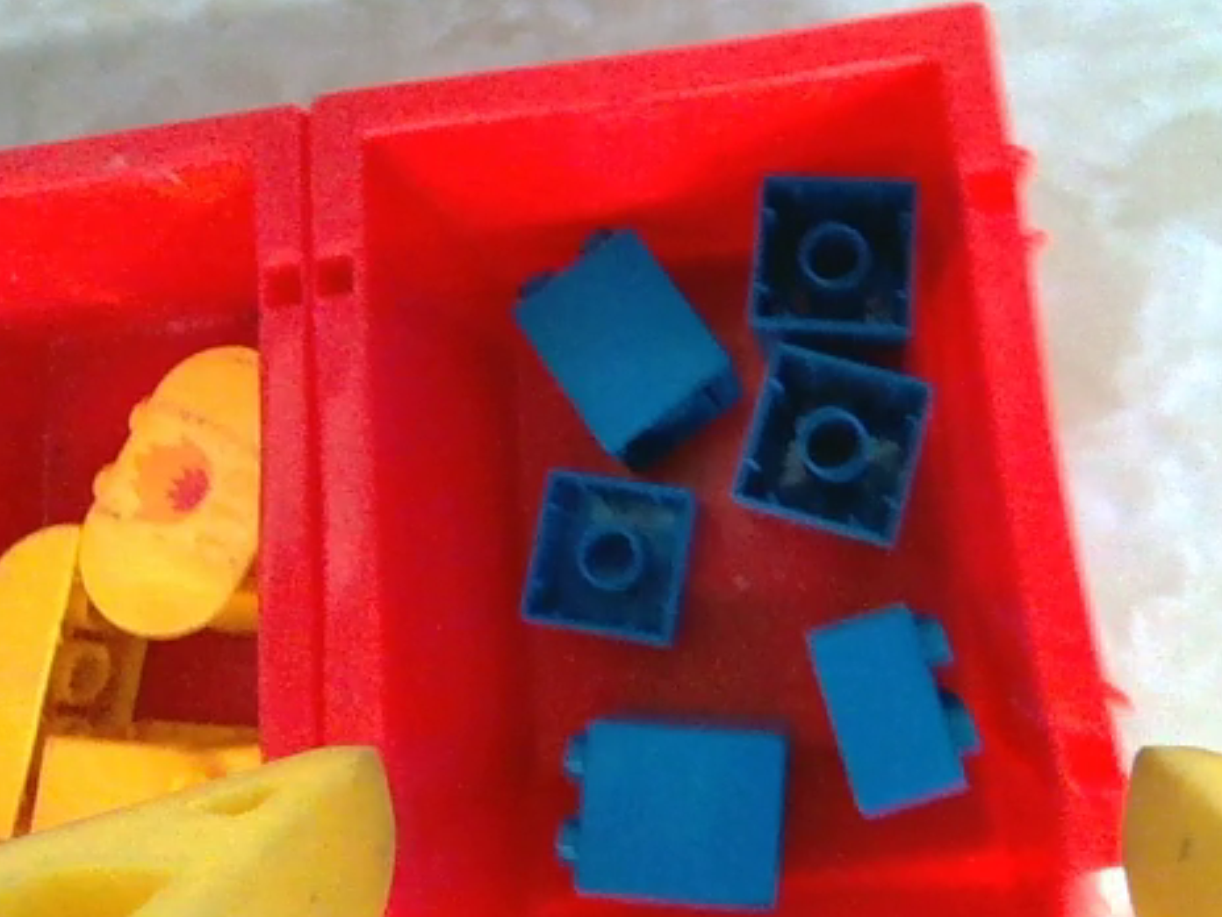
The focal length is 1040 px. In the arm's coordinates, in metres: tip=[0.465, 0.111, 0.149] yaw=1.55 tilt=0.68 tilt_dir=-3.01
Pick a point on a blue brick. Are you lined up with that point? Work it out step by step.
Blue brick: at (833, 449)
Where the gripper would land if lowered vertically: (820, 720)
Gap right in the picture ≈ 0.003 m
Gap up in the picture ≈ 0.050 m
Picture right, in the arm's axes = (cos(yaw), sin(yaw)) = (cos(1.55), sin(1.55)) = (0.021, 1.000)
Picture up, in the arm's axes = (-sin(yaw), cos(yaw)) = (-1.000, 0.021)
Move = gap right * picture right + gap up * picture up = 0.003 * (0.021, 1.000) + 0.050 * (-1.000, 0.021) = (-0.050, 0.004) m
Goal = tip + move = (0.465, 0.111) + (-0.050, 0.004) = (0.415, 0.115) m
Distance to move = sqrt((-0.050)^2 + 0.004^2) = 0.050 m
Lined up (within 0.02 m)? 0.050 >= 0.02, so no
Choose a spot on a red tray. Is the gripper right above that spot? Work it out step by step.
Red tray: at (451, 188)
Where the gripper would land if lowered vertically: (820, 720)
Gap right in the picture ≈ -0.068 m
Gap up in the picture ≈ 0.099 m
Picture right, in the arm's axes = (cos(yaw), sin(yaw)) = (cos(1.55), sin(1.55)) = (0.021, 1.000)
Picture up, in the arm's axes = (-sin(yaw), cos(yaw)) = (-1.000, 0.021)
Move = gap right * picture right + gap up * picture up = -0.068 * (0.021, 1.000) + 0.099 * (-1.000, 0.021) = (-0.100, -0.066) m
Goal = tip + move = (0.465, 0.111) + (-0.100, -0.066) = (0.365, 0.045) m
Distance to move = sqrt((-0.100)^2 + (-0.066)^2) = 0.120 m
Lined up (within 0.02 m)? 0.120 >= 0.02, so no
